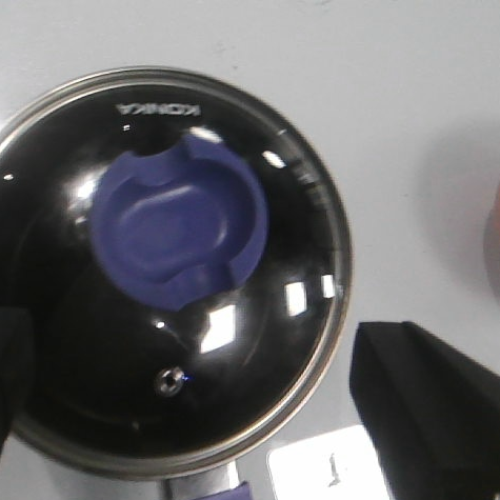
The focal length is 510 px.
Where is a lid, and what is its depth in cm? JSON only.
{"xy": [50, 202], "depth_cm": 21.6}
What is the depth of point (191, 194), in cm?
17.8
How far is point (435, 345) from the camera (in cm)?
9.5
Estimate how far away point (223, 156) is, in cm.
18.2
